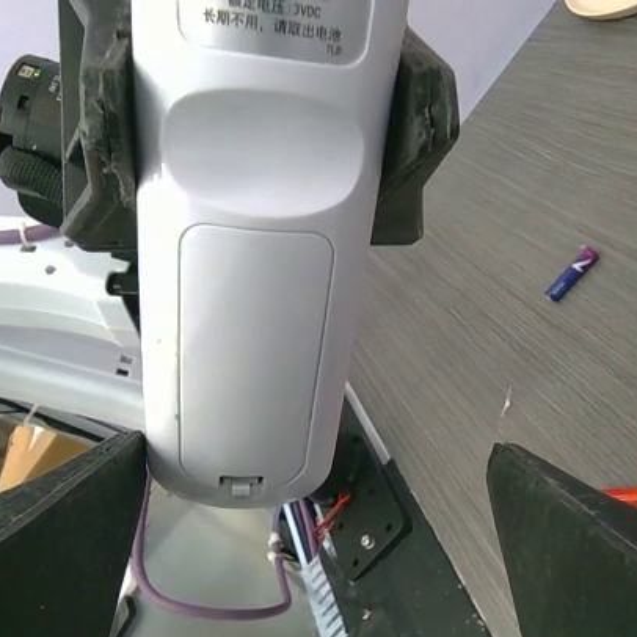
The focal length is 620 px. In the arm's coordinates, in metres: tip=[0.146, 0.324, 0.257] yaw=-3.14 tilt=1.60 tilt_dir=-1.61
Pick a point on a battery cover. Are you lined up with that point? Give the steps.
Battery cover: pixel (253, 347)
Spot straight below the gripper: (315, 450)
Error right in the picture ≈ 0.022 m, after correcting for the viewing angle (in raw pixels, the point is left of the landing spot)
Error up in the picture ≈ -0.004 m
Picture right, in the arm's axes = (cos(yaw), sin(yaw)) = (cos(-3.14), sin(-3.14)) = (-1.000, -0.002)
Picture up, in the arm's axes = (-sin(yaw), cos(yaw)) = (0.002, -1.000)
Move = error right × picture right + error up × picture up = 0.022 × (-1.000, -0.002) + (-0.004) × (0.002, -1.000) = (-0.022, 0.004) m
Target = tip + move = (0.146, 0.324) + (-0.022, 0.004) = (0.124, 0.328) m
Length of the move = √((-0.022)² + 0.004²) = 0.022 m
Lined up (within 0.02 m)? 0.022 ≥ 0.02, so no
